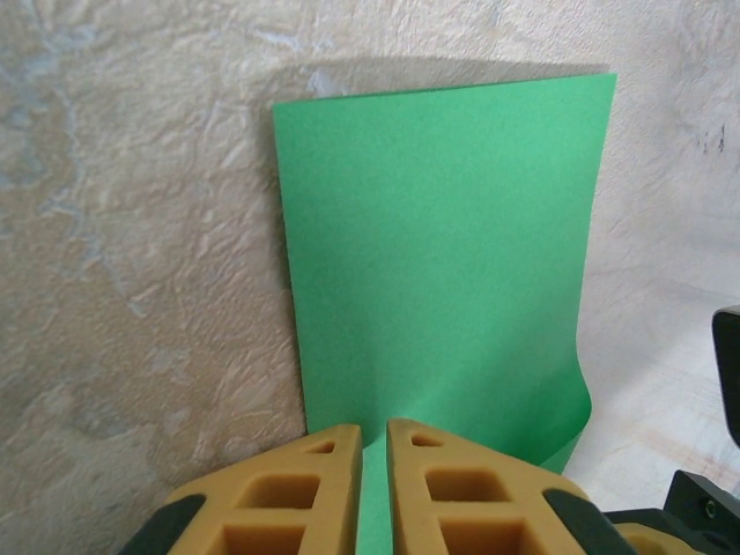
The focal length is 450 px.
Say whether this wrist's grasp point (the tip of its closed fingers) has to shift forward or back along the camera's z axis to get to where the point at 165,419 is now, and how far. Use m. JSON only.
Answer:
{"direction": "back", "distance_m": 0.027}

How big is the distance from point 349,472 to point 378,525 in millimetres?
47

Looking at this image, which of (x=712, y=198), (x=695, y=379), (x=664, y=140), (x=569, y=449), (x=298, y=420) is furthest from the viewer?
(x=695, y=379)

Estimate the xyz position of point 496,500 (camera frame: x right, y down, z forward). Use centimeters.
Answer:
(2.0, 3.4, 6.8)

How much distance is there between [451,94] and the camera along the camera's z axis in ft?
0.27

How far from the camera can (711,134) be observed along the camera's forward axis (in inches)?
6.82

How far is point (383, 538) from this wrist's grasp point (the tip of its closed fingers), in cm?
3.5

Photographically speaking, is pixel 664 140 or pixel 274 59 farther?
pixel 664 140

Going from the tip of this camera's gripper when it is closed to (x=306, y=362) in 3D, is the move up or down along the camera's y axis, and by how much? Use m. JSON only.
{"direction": "up", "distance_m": 0.019}

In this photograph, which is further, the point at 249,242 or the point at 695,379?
the point at 695,379

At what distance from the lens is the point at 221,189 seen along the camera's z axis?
0.206 ft

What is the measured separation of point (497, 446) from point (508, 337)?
0.122ft

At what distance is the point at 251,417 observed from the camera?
3.00 inches

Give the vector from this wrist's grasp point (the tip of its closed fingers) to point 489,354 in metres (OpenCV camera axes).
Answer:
(0.031, -0.014, 0.023)

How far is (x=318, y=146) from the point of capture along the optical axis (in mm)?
69

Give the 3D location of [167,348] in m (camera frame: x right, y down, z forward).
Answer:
(-0.028, 0.011, 0.064)

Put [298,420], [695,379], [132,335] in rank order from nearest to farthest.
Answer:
[132,335] < [298,420] < [695,379]

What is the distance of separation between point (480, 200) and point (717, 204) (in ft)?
0.56

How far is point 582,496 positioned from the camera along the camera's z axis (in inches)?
2.44

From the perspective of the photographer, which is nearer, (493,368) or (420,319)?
(420,319)

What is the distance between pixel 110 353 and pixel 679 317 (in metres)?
0.23

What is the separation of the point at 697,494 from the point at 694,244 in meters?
0.11

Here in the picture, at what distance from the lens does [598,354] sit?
0.16 m

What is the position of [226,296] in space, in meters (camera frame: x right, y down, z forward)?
(-0.021, 0.003, 0.067)

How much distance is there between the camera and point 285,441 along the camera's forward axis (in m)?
0.08

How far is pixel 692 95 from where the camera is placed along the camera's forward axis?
0.15m

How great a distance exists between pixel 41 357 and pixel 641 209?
0.548 ft
